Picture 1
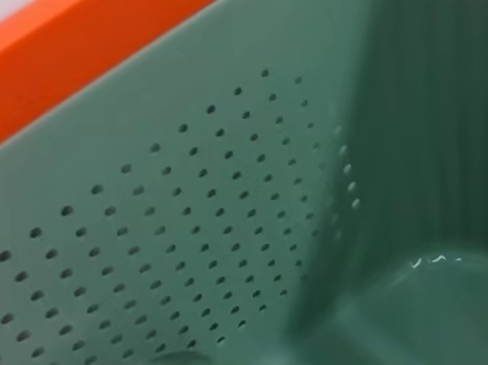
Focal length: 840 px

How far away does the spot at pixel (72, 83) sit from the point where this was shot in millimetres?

Roughly 215 millimetres.

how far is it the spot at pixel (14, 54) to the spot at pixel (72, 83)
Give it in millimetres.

Roughly 17 millimetres.

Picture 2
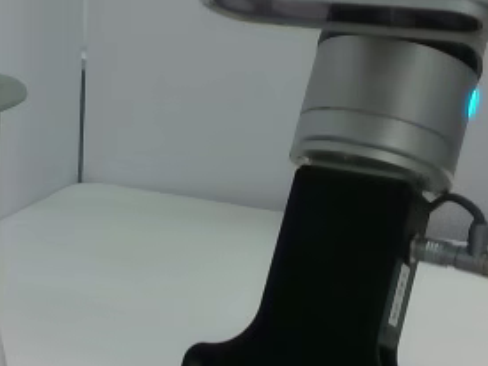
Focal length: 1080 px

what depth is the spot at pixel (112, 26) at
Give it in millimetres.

Roughly 893 millimetres.

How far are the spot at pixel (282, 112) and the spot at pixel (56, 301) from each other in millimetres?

Roughly 296 millimetres.

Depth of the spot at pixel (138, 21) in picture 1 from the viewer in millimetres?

Roughly 216 millimetres.

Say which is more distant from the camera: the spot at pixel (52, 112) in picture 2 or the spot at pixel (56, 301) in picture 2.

The spot at pixel (52, 112) in picture 2.

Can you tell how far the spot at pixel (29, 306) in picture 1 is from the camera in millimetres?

Roughly 245 millimetres.

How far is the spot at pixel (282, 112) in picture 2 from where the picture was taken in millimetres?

Roughly 873 millimetres.

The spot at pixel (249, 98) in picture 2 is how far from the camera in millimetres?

Roughly 878 millimetres.

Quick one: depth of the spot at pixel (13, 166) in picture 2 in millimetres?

Roughly 819 millimetres.

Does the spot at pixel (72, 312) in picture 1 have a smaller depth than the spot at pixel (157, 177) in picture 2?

Yep.

